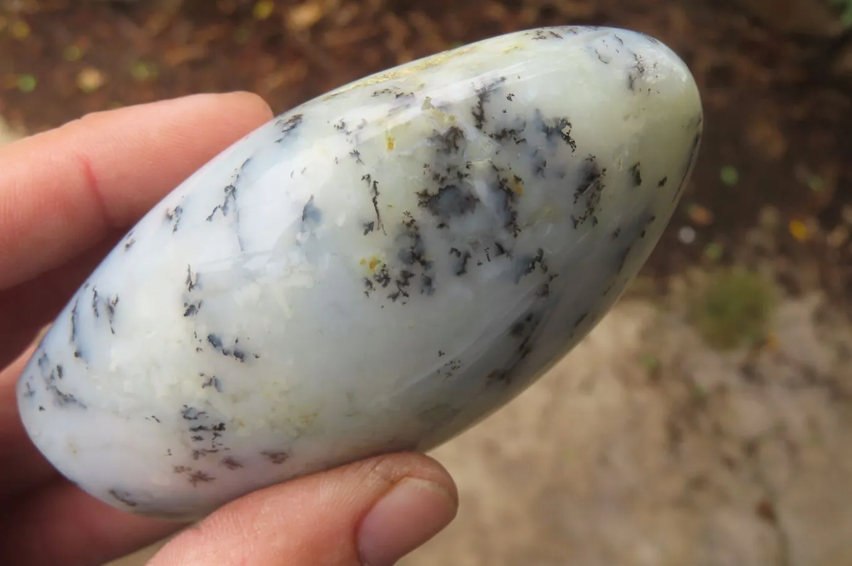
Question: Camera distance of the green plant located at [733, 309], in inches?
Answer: 55.0 in from the camera.

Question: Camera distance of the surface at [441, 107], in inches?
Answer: 23.6 in from the camera.

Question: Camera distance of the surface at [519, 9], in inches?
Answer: 59.9 in from the camera.

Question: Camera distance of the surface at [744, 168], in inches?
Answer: 58.6 in from the camera.

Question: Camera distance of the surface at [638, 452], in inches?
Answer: 52.1 in from the camera.

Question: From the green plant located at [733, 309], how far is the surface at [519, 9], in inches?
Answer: The distance is about 20.0 in.

